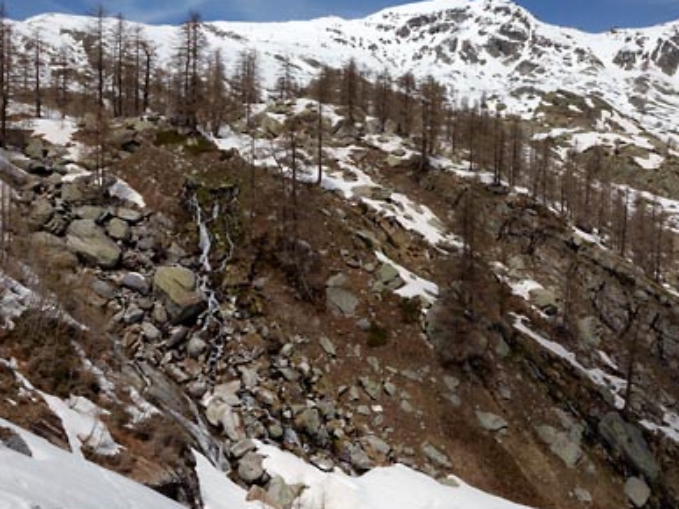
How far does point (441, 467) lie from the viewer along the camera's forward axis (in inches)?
899

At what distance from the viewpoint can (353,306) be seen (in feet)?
96.6

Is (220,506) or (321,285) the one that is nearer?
(220,506)

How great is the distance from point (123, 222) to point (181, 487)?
19702mm

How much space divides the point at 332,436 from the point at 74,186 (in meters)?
22.2

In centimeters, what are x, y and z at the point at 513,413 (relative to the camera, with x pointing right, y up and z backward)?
(953, -864, -2685)

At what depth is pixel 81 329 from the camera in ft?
63.1

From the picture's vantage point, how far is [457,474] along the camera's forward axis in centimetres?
2285

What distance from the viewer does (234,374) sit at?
23.9 metres

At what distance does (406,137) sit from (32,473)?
6384 cm

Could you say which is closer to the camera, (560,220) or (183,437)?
(183,437)

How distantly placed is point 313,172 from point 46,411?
35.8 m

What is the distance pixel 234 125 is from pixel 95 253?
36.3 m

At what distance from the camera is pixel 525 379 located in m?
29.1

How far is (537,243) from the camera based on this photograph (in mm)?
51702

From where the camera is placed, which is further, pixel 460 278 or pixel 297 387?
pixel 460 278

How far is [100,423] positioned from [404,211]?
34.2m

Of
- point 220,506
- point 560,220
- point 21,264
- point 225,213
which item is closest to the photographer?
point 220,506

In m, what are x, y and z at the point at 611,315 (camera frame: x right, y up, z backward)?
(26.15, -5.77, -46.33)

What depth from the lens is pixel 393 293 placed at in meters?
31.2

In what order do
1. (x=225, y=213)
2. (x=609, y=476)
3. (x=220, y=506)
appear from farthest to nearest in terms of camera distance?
1. (x=225, y=213)
2. (x=609, y=476)
3. (x=220, y=506)

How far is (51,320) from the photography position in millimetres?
18132

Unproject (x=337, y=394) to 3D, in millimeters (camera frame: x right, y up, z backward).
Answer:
(-16, -6864, -24846)
